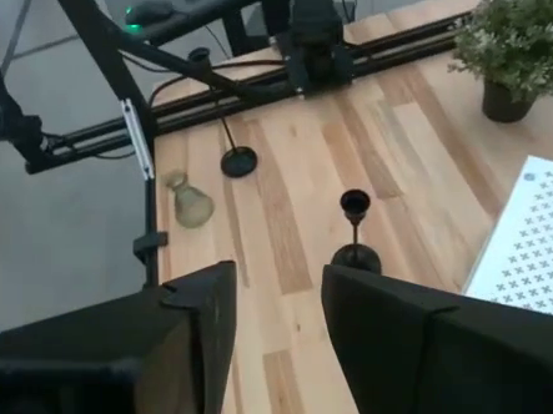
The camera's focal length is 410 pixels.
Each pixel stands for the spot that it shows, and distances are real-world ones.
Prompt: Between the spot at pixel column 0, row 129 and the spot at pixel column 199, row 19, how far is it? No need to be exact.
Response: 52 cm.

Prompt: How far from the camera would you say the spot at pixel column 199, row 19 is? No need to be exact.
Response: 97 cm.

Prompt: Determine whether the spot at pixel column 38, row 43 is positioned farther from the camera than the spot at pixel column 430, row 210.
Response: Yes.

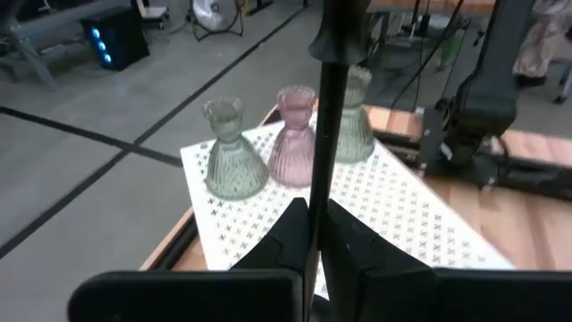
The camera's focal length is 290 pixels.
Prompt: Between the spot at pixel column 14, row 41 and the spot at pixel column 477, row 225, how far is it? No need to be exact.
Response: 345 cm.

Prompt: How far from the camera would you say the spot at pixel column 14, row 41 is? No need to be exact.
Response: 242 cm.

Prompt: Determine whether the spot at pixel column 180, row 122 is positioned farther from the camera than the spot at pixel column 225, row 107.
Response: Yes.

